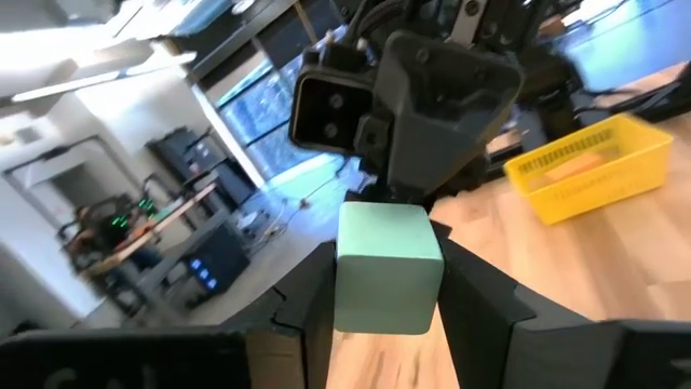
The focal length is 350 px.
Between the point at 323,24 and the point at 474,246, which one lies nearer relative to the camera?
the point at 474,246

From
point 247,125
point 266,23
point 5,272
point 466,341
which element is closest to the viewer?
point 466,341

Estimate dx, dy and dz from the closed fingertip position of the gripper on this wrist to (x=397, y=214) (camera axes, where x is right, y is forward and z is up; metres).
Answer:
(0.005, 0.001, 0.014)

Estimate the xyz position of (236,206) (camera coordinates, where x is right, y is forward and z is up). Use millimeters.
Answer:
(-1473, 4596, -117)

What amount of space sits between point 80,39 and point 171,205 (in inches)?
72.39

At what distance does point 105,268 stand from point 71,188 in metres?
1.741

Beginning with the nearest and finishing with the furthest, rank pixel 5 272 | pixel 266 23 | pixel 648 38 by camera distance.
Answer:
pixel 648 38, pixel 5 272, pixel 266 23

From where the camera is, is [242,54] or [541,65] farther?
[242,54]

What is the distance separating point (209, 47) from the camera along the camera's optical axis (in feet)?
14.816

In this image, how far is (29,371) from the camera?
37 millimetres

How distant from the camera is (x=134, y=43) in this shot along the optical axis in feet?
13.731

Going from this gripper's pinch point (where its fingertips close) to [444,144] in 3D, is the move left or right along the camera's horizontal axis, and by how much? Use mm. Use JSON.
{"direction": "right", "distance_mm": 22}

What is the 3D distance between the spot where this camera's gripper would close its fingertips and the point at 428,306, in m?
0.020

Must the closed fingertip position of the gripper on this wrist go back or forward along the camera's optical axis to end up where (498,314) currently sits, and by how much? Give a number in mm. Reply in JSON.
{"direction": "back", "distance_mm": 46}

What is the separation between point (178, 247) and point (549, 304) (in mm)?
3761

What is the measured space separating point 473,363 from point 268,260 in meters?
3.389

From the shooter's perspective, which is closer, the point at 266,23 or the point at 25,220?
the point at 25,220

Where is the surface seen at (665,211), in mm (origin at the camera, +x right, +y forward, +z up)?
(324, 354, -13)

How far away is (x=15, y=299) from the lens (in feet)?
10.953

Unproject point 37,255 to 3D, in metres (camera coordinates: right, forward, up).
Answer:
(-3.150, 3.495, -0.580)

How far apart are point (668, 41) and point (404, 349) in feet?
9.780

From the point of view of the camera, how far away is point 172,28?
4.101 metres

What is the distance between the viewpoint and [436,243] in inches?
3.86

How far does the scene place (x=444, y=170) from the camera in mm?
115

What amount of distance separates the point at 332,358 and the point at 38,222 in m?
4.485

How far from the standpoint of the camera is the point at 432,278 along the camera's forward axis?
9.4cm

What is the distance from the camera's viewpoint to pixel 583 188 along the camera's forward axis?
39.3cm
